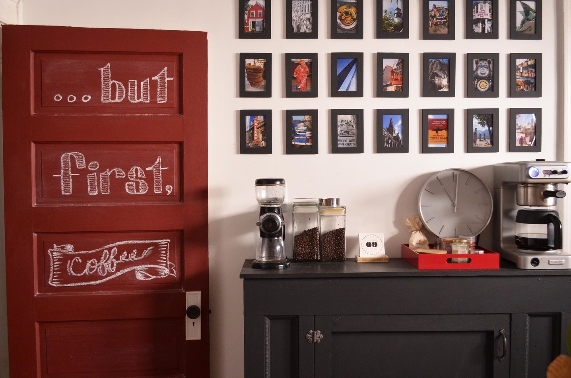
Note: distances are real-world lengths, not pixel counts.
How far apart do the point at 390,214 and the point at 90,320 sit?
157 cm

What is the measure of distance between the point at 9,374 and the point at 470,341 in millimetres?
2116

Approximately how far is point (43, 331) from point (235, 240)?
998 millimetres

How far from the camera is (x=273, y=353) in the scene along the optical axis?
166cm

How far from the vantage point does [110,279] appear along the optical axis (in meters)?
1.83

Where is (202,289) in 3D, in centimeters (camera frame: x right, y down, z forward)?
(-41, 49, 186)

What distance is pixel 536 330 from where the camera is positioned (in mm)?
1671

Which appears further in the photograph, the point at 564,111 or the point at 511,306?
the point at 564,111

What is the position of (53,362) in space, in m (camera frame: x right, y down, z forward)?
(-1.11, 0.83, 1.80)

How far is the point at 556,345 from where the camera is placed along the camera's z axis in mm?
1666

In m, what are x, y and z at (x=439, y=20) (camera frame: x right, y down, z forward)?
(0.79, -0.87, 1.97)

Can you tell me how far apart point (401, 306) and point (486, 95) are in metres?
1.18

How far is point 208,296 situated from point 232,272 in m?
0.16

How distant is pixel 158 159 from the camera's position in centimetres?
185

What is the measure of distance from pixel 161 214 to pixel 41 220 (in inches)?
21.8

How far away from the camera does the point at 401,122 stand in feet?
6.47

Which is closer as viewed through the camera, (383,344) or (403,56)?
(383,344)

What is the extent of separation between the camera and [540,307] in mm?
1657

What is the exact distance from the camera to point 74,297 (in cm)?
179

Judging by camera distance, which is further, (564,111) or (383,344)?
(564,111)

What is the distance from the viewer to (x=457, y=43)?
1986 mm
